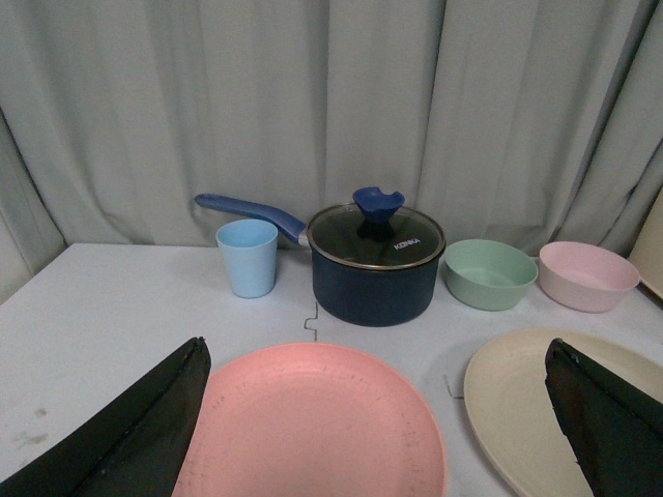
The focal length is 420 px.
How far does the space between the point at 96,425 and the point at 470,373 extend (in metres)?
0.385

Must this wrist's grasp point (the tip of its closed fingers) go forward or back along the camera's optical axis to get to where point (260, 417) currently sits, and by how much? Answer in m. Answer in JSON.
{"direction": "forward", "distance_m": 0.285}

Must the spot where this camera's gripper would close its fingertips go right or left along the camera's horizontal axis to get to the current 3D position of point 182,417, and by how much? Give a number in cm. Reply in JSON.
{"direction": "left", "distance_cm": 4.0}

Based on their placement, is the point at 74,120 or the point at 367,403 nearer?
the point at 367,403

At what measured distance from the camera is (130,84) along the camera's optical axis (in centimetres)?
49.2

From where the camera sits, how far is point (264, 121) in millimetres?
520

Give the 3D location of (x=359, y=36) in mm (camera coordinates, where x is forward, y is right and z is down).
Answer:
(457, 32, -242)

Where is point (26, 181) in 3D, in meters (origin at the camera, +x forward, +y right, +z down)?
(0.571, -0.425, -0.102)

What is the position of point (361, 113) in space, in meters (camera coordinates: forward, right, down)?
(0.506, 0.037, -0.173)

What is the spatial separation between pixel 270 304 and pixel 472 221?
30.9cm

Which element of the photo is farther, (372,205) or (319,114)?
(319,114)

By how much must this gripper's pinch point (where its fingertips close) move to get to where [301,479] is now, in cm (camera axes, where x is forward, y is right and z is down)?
(23.6, -3.3, 16.4)

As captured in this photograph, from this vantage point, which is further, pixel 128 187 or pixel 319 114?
pixel 128 187

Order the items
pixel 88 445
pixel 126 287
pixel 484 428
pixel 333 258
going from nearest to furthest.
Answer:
1. pixel 88 445
2. pixel 484 428
3. pixel 333 258
4. pixel 126 287

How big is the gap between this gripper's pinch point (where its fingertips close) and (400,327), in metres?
0.416

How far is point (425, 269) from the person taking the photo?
0.471 m

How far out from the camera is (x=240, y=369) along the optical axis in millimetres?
413

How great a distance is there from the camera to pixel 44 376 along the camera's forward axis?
1.412 ft

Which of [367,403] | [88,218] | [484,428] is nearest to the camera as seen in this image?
[484,428]

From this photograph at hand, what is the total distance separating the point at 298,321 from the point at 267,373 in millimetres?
101

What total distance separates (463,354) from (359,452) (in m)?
0.177

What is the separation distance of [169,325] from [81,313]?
11.9cm

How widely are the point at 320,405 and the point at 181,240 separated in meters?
0.372

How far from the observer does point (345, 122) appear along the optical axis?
51.2 cm

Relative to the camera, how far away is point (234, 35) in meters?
0.463

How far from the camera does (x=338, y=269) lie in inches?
18.48

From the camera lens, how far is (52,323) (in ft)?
1.640
